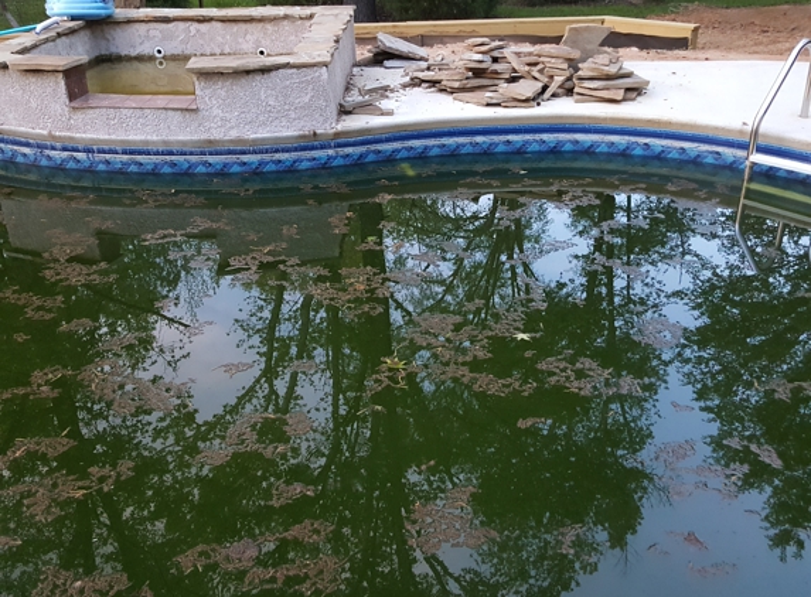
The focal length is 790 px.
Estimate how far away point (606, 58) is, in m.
6.48
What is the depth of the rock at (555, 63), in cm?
654.3
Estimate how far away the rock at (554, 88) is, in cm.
644.9
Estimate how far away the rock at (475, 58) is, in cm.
659.0
